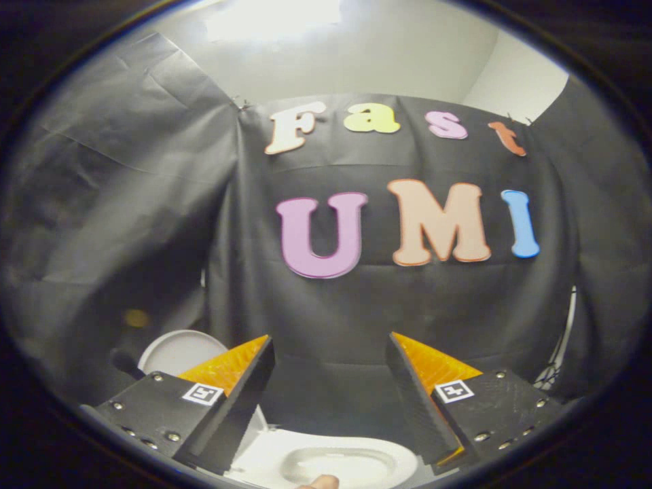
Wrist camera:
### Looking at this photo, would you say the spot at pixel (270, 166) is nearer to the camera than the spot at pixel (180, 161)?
No.

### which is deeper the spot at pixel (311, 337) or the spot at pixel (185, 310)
spot at pixel (311, 337)

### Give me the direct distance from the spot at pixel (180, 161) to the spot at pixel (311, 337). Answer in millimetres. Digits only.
855

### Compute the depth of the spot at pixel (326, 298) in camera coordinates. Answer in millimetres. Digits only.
709

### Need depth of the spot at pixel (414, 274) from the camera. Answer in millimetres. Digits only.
668

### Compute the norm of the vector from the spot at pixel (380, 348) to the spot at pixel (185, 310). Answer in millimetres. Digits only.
638

